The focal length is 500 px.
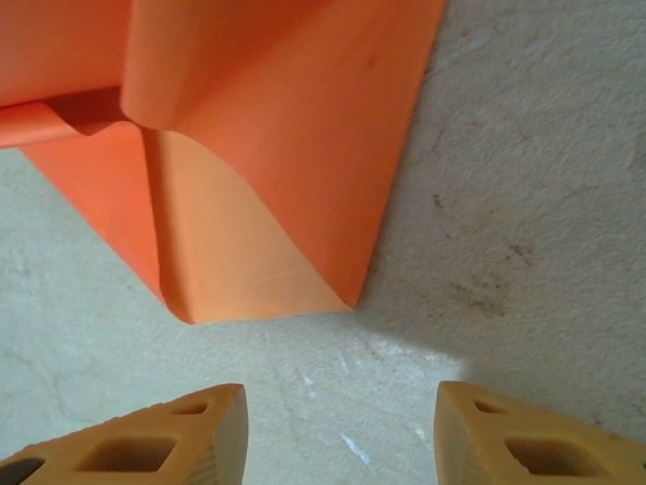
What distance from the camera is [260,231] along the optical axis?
0.11 meters

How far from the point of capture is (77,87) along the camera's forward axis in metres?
0.11

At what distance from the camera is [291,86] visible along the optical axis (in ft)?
0.31

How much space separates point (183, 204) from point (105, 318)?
0.197ft

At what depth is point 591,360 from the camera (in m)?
0.08

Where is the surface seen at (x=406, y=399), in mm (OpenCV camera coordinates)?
(18, 34, 107)

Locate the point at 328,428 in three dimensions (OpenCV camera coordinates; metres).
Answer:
(0.001, 0.045, 0.121)

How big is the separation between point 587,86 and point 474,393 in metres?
0.05

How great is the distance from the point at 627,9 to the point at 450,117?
0.03m

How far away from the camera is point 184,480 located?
2.48 inches

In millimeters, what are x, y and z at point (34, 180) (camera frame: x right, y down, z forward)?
(-91, -20, 158)

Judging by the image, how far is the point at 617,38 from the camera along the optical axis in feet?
0.23

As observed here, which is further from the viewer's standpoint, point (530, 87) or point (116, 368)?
point (116, 368)

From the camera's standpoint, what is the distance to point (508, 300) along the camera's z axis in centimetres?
8.9

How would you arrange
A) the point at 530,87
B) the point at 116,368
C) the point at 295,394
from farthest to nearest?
1. the point at 116,368
2. the point at 295,394
3. the point at 530,87

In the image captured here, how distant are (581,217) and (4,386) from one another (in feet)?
0.75

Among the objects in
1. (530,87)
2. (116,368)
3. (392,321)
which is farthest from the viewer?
(116,368)

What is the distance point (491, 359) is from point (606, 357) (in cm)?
2.0

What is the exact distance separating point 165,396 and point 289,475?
0.05m

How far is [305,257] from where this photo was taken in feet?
0.34

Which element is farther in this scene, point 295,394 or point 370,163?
point 295,394

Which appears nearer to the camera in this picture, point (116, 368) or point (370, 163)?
point (370, 163)

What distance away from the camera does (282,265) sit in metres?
0.11
